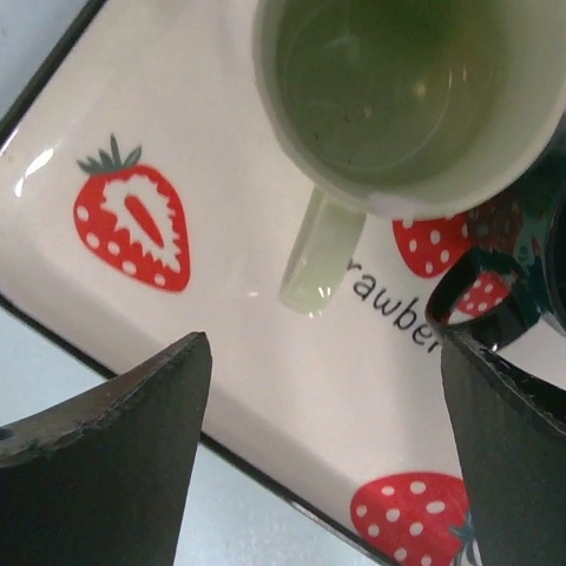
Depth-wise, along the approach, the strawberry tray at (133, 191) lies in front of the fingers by 8.7 cm.
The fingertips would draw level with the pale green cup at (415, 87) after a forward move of 12.0 cm.
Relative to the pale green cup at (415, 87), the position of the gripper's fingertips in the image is lower.
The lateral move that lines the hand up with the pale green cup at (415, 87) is 3.8 cm to the right.
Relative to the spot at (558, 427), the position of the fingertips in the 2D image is higher.
